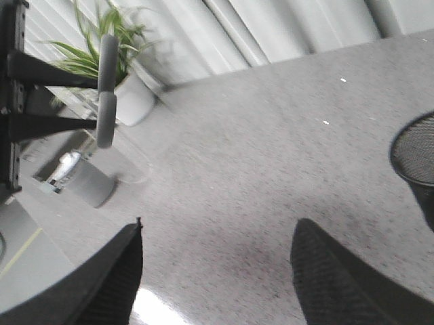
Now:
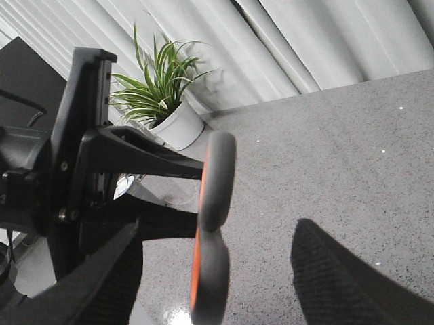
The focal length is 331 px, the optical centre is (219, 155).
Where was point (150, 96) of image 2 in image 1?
[94, 67]
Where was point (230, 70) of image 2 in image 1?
[179, 40]
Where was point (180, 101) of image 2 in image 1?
[128, 73]
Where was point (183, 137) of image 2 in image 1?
[133, 111]
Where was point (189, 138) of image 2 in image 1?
[140, 113]
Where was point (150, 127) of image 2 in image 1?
[96, 100]
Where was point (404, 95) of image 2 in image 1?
[347, 67]
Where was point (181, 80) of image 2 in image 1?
[127, 49]
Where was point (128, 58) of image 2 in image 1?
[68, 26]
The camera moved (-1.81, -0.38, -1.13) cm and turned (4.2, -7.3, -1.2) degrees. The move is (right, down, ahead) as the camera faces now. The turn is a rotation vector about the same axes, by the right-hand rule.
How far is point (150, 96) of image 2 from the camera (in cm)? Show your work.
In image 1: (94, 67)
Lens distortion: small
Corrected for the turn = (94, 67) rotated by (-4.2, 7.3, 1.2) degrees = (143, 93)
Parallax in x = 143 - 150 = -7 px, too small to triangulate
Estimated depth ~ 114.2 cm
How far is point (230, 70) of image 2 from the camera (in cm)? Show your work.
In image 1: (179, 40)
Lens distortion: small
Corrected for the turn = (179, 40) rotated by (-4.2, 7.3, 1.2) degrees = (224, 67)
Parallax in x = 224 - 230 = -6 px, too small to triangulate
Estimated depth ~ 100.1 cm
